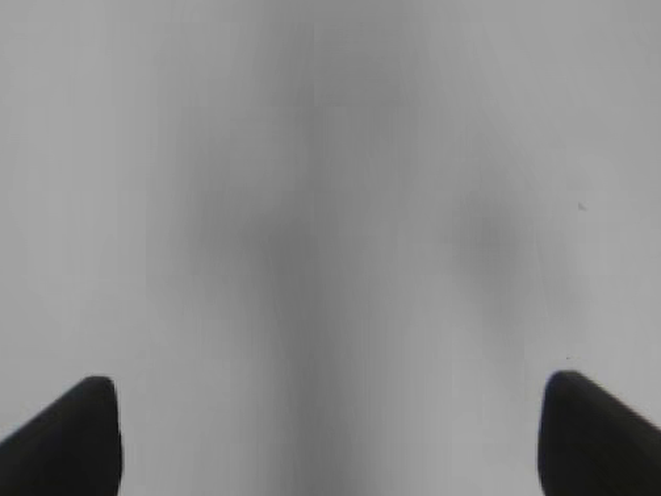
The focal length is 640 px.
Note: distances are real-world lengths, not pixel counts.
### How much distance lies between the spot at (251, 141) and the spot at (49, 374), point to point? Reply in plain English.
The spot at (49, 374) lies at a distance from the spot at (251, 141) of about 6.0 inches.

### What is the depth value of the spot at (408, 396)? Reply in plain English.
Along the camera's viewing axis, the spot at (408, 396) is 10.6 inches out.

### What's the distance to the spot at (201, 305) from the camera position? Reply in plain English.
The spot at (201, 305) has a depth from the camera of 11.7 inches.

